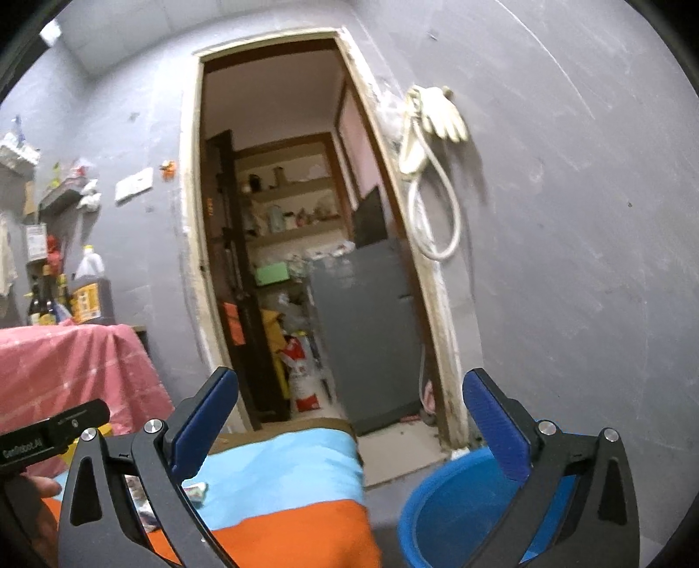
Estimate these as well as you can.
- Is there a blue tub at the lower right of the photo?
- Yes, there is.
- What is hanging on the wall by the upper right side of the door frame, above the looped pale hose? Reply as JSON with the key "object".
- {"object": "white gloves"}
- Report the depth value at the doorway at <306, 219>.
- Approximately 209cm.
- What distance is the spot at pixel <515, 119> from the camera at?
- Approximately 42cm.
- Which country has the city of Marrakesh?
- Marrakesh is in Morocco.
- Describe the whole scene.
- This is a wide-angle view of a cluttered room with grey walls, looking through a doorway with a worn frame into another space with stocked shelves. On the left, bottles stand near a pink cloth, and a blue and orange covering lies in the foreground. The two dark jaws of a gripper reach in from the bottom.
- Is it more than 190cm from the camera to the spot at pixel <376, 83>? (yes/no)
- No.
